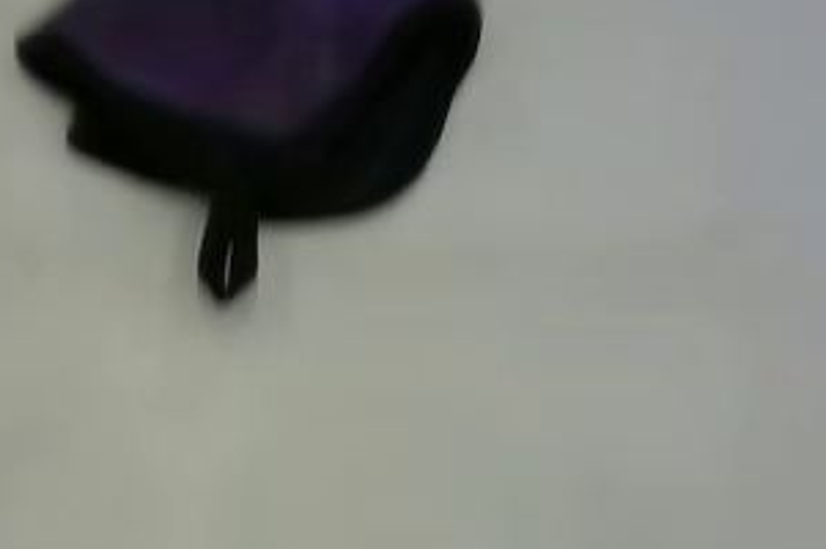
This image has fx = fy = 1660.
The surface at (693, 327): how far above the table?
0 mm
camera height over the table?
458 mm
